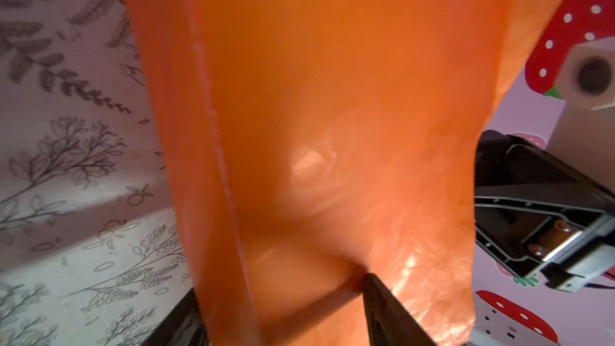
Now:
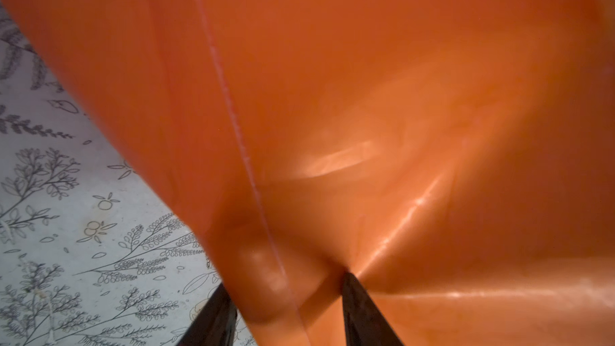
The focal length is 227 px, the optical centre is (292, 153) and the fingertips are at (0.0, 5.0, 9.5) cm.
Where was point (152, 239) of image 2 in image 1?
[170, 242]
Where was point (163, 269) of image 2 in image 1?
[169, 279]
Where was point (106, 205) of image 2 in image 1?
[136, 199]
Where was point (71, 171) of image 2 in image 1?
[113, 154]
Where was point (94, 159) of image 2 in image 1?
[144, 142]
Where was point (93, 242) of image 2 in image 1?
[103, 248]
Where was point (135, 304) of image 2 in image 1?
[123, 331]
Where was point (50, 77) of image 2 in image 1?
[132, 39]
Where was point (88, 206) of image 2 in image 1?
[116, 200]
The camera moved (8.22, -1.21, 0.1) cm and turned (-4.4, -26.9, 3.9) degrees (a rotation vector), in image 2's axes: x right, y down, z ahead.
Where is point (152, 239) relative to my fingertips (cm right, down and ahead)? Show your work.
Same point in image 1: (170, 242)
Lens distortion: small
Without the rotation = (170, 242) rotated by (4.4, 26.9, -3.9) degrees = (293, 217)
Disparity in x = 293 − 152 = 141 px
Pixels from centre = 293 − 292 = 1 px
Depth = (focal length × move right − pixels from centre × move ahead) ÷ disparity = (227 × 8.22 − 1 × 0.1) ÷ 141 = (1865.94 − 0.1) ÷ 141 = 1865.84 ÷ 141 = 13.2 cm
Right of the camera ≈ -8.1 cm
Down from the camera ≈ 4.7 cm
From the fingertips = (right, down, depth) − fingertips = (-8.1, 4.7, 13.2) − (0.0, 5.0, 9.5) = (-8.1, -0.3, 3.7) cm
Would closing now pinch that exact spot? no
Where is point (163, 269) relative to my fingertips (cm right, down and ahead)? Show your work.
Same point in image 1: (169, 279)
Lens distortion: small
Without the rotation = (169, 279) rotated by (4.4, 26.9, -3.9) degrees = (295, 248)
Disparity in x = 295 − 163 = 132 px
Pixels from centre = 295 − 292 = 3 px
Depth = (focal length × move right − pixels from centre × move ahead) ÷ disparity = (227 × 8.22 − 3 × 0.1) ÷ 132 = (1865.94 − 0.3) ÷ 132 = 1865.64 ÷ 132 = 14.1 cm
Right of the camera ≈ -8.0 cm
Down from the camera ≈ 6.8 cm
From the fingertips = (right, down, depth) − fingertips = (-8.0, 6.8, 14.1) − (0.0, 5.0, 9.5) = (-8.0, 1.8, 4.6) cm
Would closing now pinch that exact spot? no
